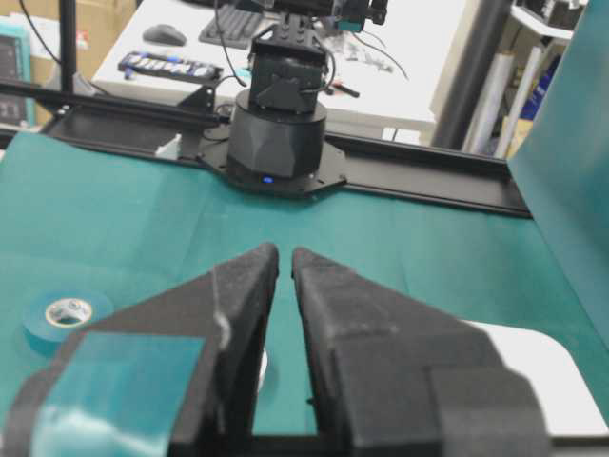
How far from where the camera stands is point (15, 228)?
639 millimetres

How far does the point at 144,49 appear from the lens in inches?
53.62

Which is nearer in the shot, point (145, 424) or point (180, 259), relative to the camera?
point (145, 424)

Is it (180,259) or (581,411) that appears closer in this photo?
(581,411)

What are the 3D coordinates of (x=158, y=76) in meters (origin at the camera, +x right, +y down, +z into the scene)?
(-0.290, -0.328, 1.260)

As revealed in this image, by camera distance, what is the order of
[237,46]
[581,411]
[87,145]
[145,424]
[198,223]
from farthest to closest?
[237,46], [87,145], [198,223], [581,411], [145,424]

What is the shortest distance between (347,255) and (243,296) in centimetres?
60.4

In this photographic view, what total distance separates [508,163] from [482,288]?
36.6 centimetres

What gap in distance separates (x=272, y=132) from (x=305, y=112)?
5.8 cm

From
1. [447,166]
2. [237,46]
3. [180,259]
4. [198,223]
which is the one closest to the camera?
[180,259]

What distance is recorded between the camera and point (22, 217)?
2.158ft

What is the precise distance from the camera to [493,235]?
815 mm

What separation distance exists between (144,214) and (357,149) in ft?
1.304

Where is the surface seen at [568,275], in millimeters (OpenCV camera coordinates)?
(327, 46, 754)

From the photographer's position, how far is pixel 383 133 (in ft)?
4.635

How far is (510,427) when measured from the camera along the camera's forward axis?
0.255ft

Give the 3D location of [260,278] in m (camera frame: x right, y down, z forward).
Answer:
(-0.008, 0.008, 0.124)

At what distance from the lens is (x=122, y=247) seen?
2.116ft

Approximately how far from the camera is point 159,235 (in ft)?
2.212

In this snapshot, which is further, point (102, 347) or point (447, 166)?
point (447, 166)

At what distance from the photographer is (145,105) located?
950 millimetres

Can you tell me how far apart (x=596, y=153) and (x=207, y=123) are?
1.789 feet

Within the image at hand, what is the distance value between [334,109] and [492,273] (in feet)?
2.383
